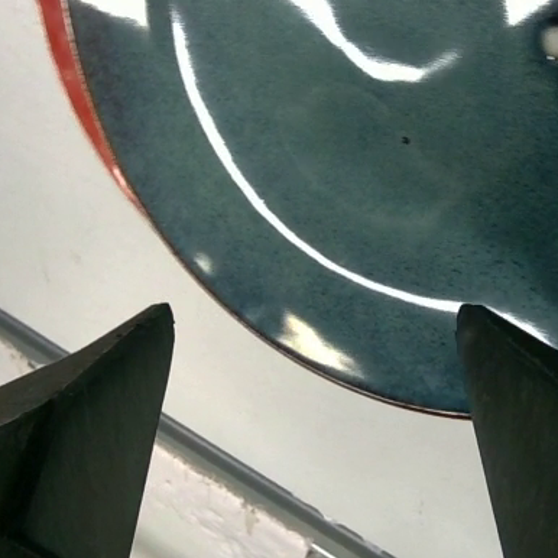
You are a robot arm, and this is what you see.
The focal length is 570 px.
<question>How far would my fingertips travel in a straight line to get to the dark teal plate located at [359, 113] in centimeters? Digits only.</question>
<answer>6.0</answer>
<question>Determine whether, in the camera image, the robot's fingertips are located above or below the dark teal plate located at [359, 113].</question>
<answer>below</answer>
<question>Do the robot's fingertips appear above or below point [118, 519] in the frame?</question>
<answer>above</answer>
